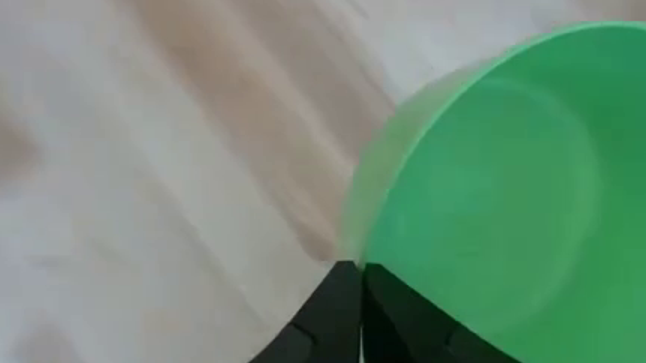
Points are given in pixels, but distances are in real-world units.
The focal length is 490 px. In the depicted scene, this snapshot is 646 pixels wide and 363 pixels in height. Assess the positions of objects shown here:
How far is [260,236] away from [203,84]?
8.5cm

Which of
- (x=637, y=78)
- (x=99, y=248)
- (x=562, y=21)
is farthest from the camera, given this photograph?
(x=99, y=248)

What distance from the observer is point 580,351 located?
0.500 feet

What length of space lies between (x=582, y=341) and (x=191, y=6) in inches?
9.18

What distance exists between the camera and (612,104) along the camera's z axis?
146 millimetres

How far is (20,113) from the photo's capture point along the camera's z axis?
0.884 ft

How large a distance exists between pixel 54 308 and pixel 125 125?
10.9cm

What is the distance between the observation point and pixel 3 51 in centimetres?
27.2

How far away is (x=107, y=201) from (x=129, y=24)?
9.6 centimetres

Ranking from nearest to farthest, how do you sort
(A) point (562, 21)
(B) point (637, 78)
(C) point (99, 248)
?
1. (B) point (637, 78)
2. (A) point (562, 21)
3. (C) point (99, 248)

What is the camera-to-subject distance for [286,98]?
250 millimetres

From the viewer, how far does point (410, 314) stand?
78 mm

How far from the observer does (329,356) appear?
6.4cm

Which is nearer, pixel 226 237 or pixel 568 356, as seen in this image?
pixel 568 356

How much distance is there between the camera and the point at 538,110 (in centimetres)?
15.1

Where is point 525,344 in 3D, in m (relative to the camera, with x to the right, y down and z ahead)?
(0.067, 0.054, 0.159)

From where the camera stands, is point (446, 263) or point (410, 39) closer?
point (446, 263)

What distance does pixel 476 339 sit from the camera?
0.070m

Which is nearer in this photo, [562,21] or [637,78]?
[637,78]

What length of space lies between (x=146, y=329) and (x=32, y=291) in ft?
0.231

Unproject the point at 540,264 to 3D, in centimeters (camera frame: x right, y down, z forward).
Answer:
(7.3, 2.8, 16.3)

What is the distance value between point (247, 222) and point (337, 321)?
0.181 metres

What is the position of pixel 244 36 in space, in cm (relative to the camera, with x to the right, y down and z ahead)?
(-4.1, -7.5, 25.4)
